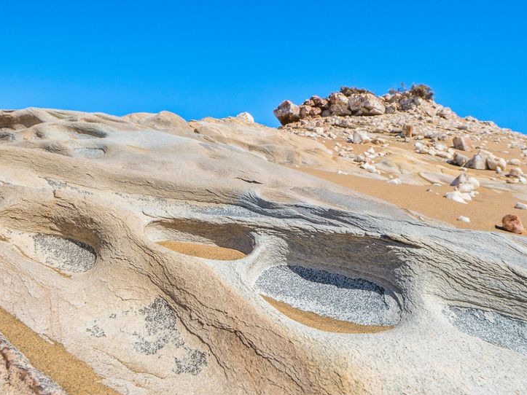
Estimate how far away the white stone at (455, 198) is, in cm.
573.4
